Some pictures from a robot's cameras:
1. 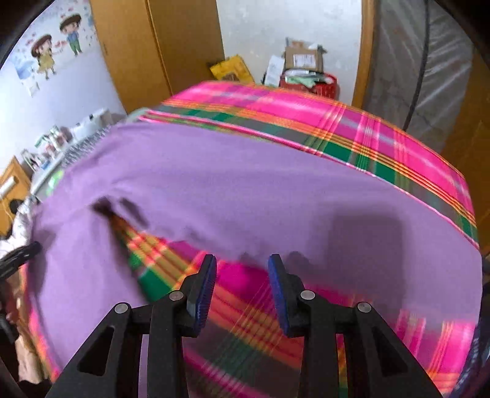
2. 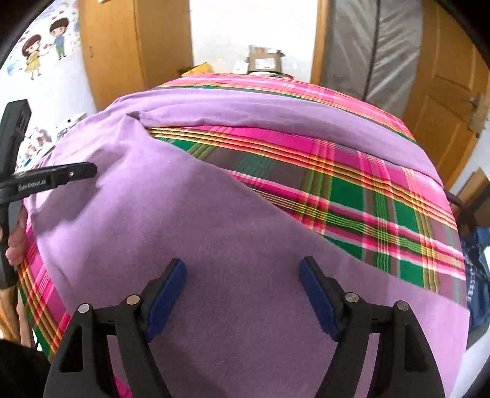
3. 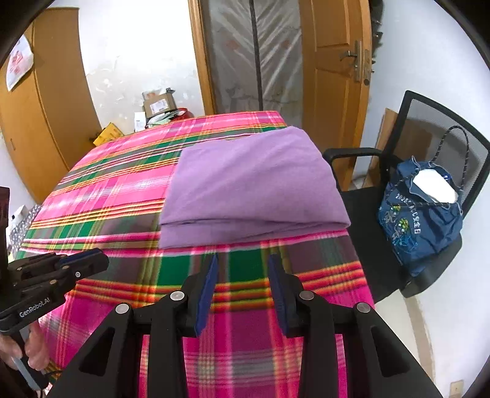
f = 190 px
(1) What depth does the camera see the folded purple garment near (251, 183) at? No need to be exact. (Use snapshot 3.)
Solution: 0.22 m
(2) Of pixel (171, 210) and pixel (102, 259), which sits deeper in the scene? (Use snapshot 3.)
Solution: Pixel (171, 210)
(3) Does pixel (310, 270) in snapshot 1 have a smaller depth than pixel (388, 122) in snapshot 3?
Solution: Yes
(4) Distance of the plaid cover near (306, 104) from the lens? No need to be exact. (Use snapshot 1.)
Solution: 0.32 m
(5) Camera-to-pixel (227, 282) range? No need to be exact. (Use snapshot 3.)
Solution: 0.17 m
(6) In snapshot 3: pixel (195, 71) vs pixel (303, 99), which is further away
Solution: Pixel (303, 99)
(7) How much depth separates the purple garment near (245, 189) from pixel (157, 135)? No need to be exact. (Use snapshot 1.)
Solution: 0.08 m
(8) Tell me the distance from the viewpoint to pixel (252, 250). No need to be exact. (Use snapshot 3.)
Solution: 0.20 m
